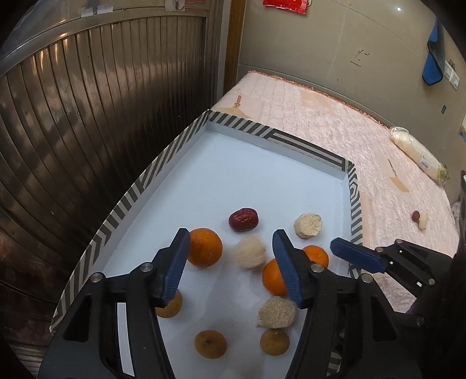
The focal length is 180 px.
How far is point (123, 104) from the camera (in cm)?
25.4
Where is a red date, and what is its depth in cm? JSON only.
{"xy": [243, 219], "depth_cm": 15.9}
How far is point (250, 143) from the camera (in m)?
0.249
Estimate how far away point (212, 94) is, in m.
0.610
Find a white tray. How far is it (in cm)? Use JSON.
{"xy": [262, 163], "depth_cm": 22.9}
